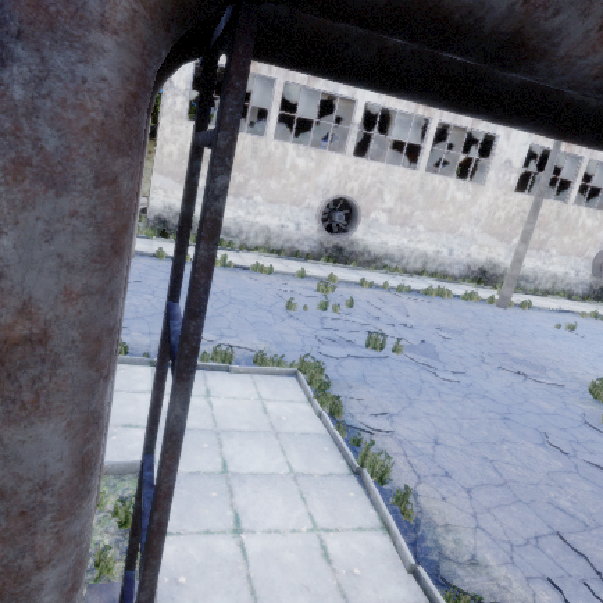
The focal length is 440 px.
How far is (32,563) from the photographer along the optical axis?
1.64m

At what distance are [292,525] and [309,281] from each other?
13.1 m

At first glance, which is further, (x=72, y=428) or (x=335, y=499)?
(x=335, y=499)

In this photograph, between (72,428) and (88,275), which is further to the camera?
(72,428)

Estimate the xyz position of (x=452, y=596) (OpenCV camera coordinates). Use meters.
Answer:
(1.60, 3.19, 5.32)

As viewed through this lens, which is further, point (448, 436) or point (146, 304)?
point (146, 304)

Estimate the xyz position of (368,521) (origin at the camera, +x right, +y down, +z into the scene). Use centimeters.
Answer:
(85, 289, 625)

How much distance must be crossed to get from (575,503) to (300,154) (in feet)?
55.9

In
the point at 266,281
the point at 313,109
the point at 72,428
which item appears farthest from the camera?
the point at 313,109

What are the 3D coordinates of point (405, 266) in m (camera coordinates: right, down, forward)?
(5.46, -2.00, 24.74)

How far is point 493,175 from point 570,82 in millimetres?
25062

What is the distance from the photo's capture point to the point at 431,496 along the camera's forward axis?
7.11m

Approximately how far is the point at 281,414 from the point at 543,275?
81.4 feet

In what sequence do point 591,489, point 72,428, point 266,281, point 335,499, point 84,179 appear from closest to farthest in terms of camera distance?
point 84,179 < point 72,428 < point 335,499 < point 591,489 < point 266,281

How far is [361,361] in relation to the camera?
11486 mm

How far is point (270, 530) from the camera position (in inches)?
222

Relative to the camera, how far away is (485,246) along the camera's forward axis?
25958 millimetres

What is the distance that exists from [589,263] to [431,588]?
1131 inches

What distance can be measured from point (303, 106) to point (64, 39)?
40.1 meters

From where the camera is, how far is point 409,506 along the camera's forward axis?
6.77m

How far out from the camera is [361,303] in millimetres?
16756

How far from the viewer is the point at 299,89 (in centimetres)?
2254

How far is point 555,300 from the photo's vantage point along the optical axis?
2711 cm
